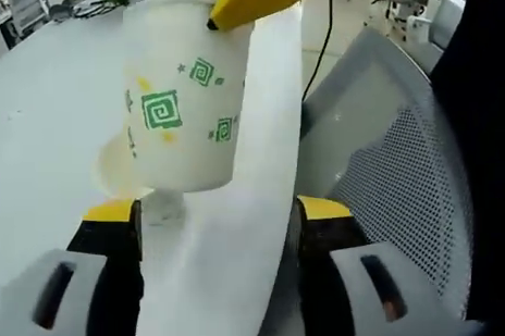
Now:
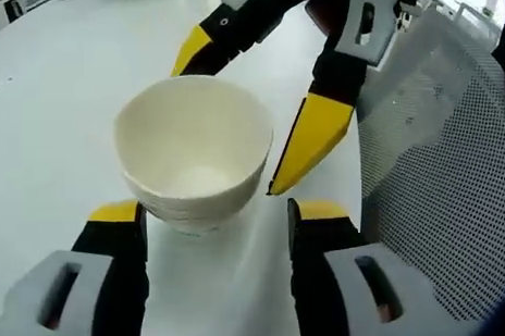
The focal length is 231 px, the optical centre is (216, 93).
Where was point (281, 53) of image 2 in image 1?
hidden
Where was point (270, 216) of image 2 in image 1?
[216, 213]
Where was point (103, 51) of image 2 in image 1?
[94, 83]
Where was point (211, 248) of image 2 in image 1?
[174, 235]
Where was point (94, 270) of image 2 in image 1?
on the gripper
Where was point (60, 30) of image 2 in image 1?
[55, 62]
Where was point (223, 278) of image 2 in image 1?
[182, 256]
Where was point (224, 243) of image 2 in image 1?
[183, 231]
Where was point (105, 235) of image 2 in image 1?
on the gripper
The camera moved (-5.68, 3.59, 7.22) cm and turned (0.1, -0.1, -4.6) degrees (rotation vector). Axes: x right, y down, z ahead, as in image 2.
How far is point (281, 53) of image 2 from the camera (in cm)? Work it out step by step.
Match in image 1: hidden, so can't triangulate
Depth by eye ≈ 37.2 cm
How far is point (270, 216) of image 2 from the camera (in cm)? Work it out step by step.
Match in image 1: (216, 213)
Lens distortion: too large to triangulate
Depth by eye ≈ 17.2 cm
